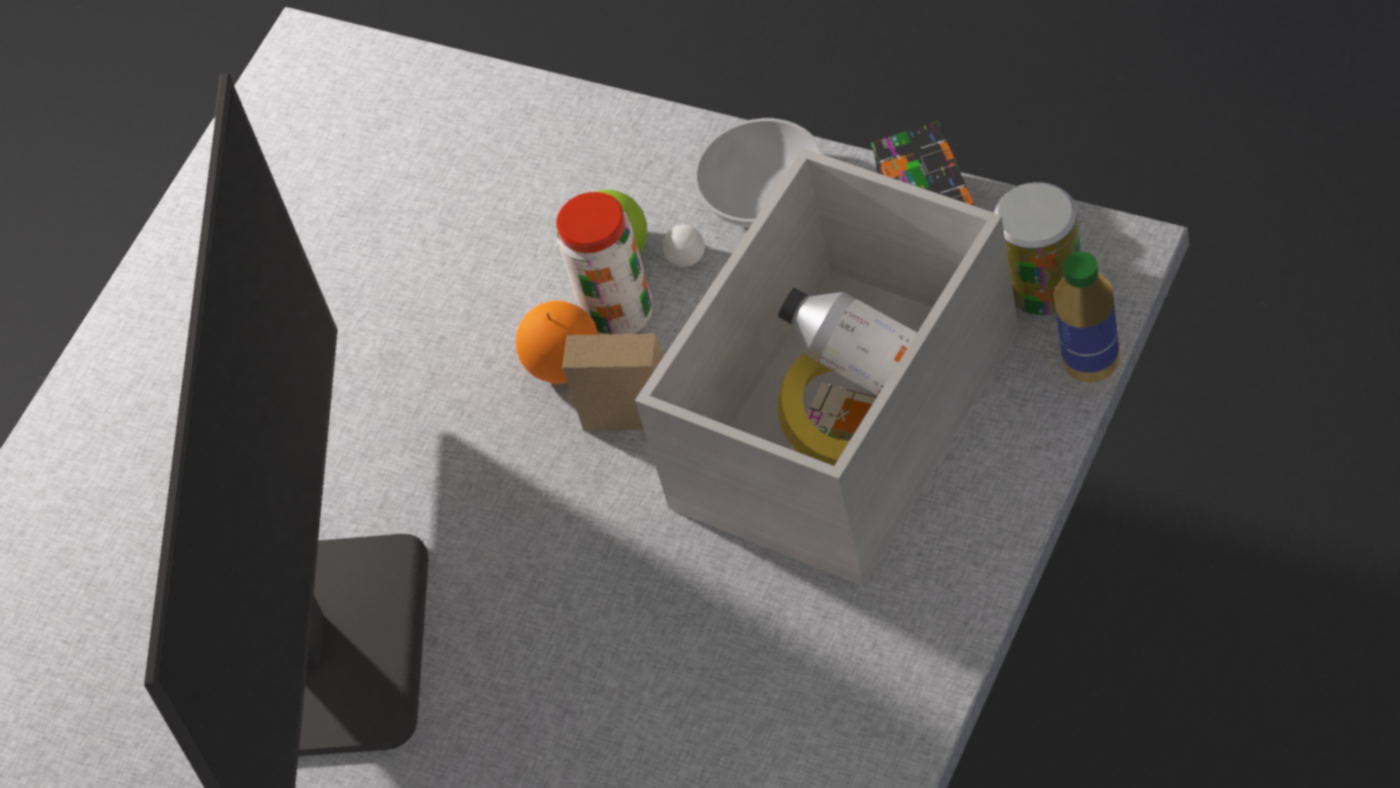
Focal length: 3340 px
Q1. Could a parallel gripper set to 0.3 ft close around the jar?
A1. yes

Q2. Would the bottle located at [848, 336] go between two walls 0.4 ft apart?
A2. yes

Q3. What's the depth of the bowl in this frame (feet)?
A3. 11

